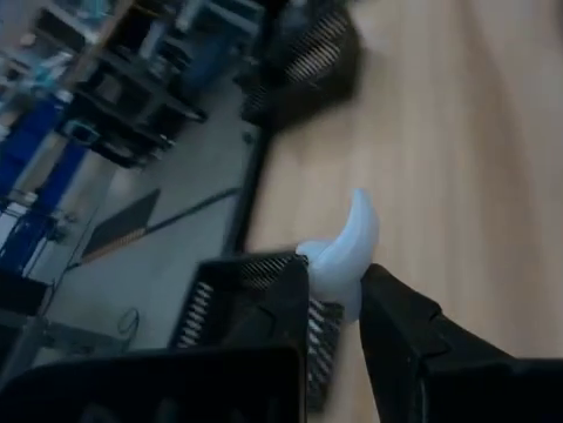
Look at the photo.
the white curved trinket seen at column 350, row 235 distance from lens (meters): 0.10
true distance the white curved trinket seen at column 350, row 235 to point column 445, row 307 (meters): 0.15
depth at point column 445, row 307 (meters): 0.22
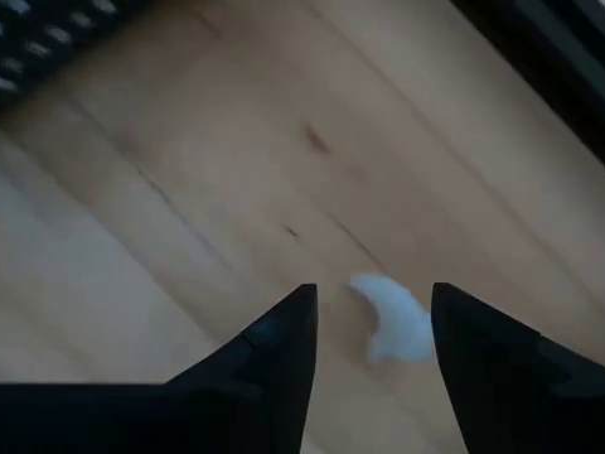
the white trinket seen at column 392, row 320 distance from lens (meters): 0.13
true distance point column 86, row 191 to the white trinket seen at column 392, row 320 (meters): 0.10
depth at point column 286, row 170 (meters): 0.13
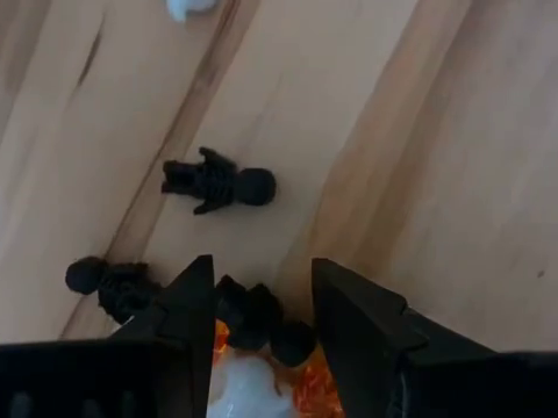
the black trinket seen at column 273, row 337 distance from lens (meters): 0.11
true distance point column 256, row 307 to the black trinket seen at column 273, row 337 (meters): 0.01
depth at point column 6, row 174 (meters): 0.13
